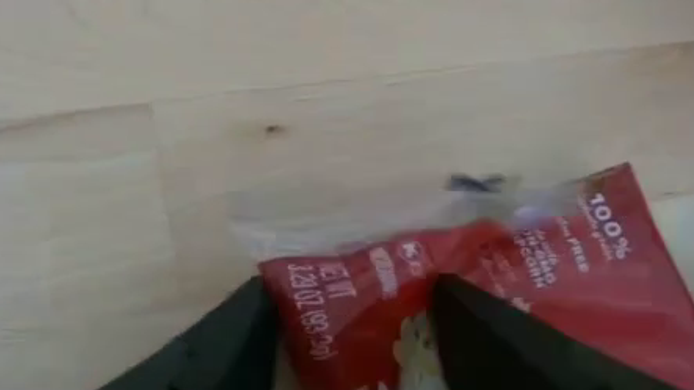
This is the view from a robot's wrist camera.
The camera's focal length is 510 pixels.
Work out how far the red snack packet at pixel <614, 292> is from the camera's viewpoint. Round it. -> 11 cm
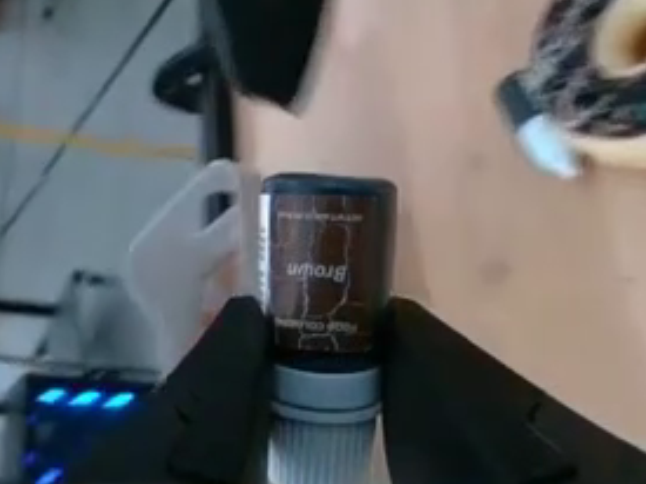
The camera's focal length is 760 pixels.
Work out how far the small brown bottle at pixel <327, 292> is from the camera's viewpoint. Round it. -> 10 cm
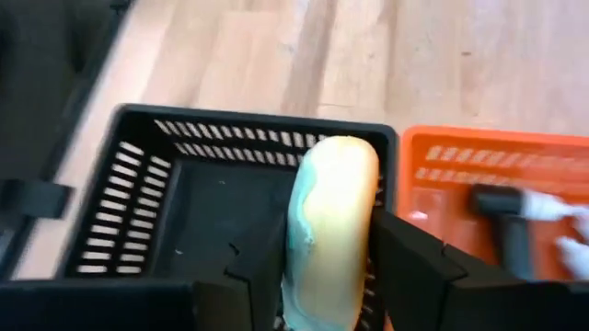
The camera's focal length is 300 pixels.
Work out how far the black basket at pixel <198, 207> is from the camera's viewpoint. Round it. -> 20 cm
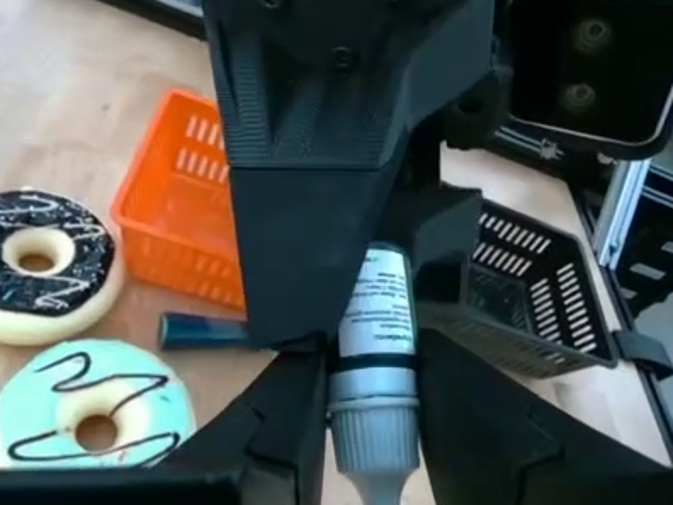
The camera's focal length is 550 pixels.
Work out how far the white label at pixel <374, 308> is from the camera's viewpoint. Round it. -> 10 cm
